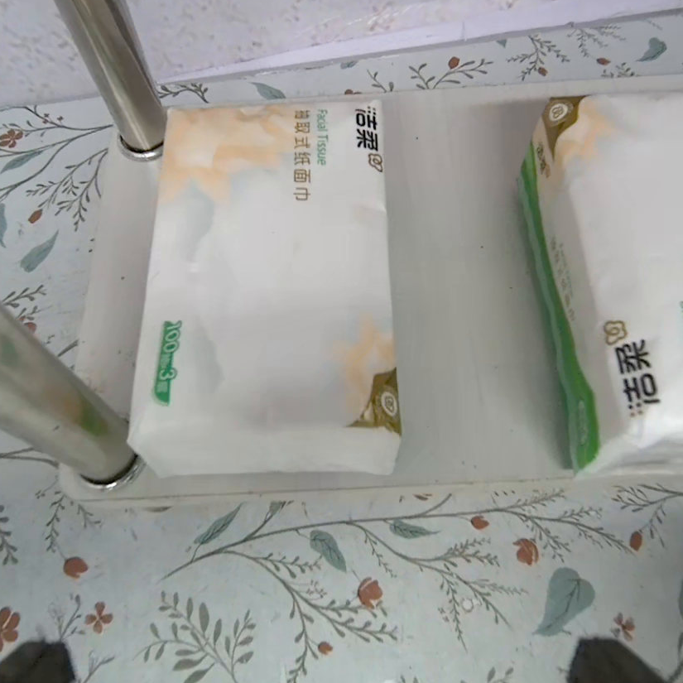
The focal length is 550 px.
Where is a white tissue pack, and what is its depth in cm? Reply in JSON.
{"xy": [265, 358], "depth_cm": 16.9}
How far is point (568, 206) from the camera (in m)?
0.210
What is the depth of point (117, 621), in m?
0.256
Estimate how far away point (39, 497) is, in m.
0.280
